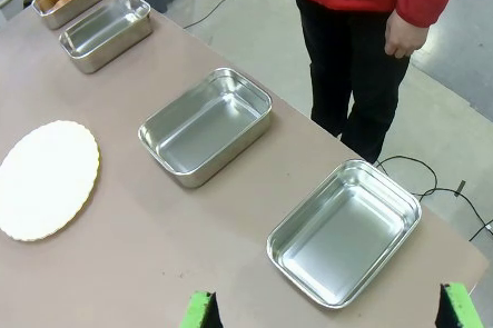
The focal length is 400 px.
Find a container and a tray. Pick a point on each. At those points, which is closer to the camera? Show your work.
Container: pixel (96, 31), depth: about 73.7 cm
Tray: pixel (333, 245), depth: about 53.7 cm
Depths: 53.7 < 73.7
Closer: tray
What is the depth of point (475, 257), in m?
0.53
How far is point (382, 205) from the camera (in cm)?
55.4
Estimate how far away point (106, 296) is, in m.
0.49
